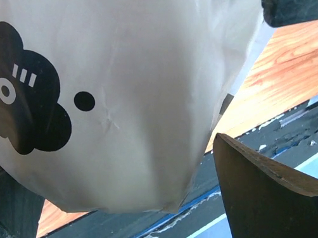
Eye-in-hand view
(1) How far off are the gripper fingertips from the roll at (x=117, y=66) (metres)? No need to be exact. Number only.
Solution: 0.08
